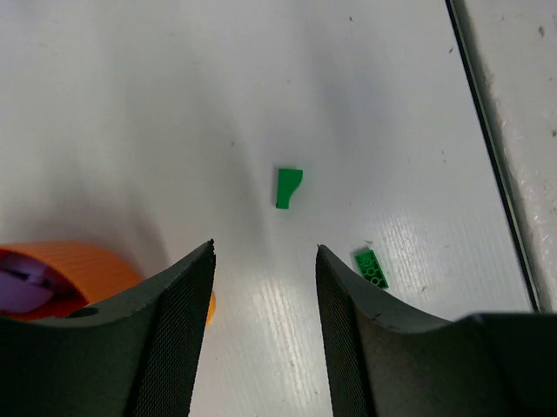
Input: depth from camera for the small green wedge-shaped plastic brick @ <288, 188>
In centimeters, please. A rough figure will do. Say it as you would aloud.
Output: Twenty-seven centimetres
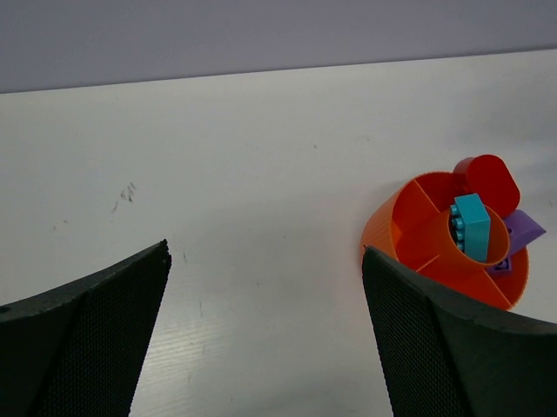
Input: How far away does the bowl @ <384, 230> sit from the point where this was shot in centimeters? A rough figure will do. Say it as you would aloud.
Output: Thirty-two centimetres
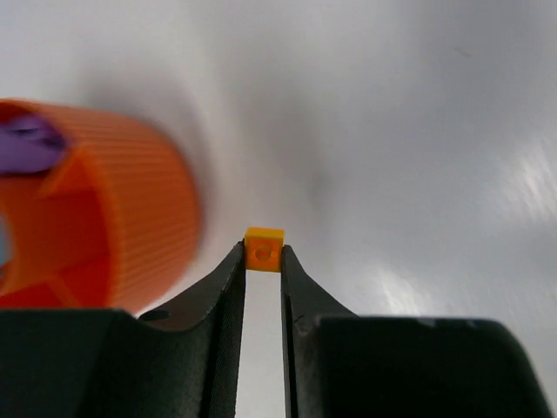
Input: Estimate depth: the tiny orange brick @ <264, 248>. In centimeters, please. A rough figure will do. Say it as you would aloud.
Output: Fourteen centimetres
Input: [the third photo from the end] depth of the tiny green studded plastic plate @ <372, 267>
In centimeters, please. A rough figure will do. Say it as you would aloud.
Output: Twenty-seven centimetres
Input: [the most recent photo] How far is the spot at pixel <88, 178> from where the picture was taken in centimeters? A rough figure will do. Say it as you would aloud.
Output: Nineteen centimetres
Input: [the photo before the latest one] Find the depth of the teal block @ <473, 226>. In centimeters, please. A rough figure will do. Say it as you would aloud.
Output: Twenty-eight centimetres
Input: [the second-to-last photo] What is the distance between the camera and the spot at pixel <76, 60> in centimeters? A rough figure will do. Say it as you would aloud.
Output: Forty-one centimetres
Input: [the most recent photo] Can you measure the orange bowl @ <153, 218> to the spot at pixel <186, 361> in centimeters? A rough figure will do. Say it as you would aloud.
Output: Sixteen centimetres
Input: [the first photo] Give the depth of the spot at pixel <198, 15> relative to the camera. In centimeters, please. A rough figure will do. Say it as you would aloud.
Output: Twenty-eight centimetres
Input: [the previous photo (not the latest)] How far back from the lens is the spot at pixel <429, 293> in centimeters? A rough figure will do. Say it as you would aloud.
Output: Nine centimetres
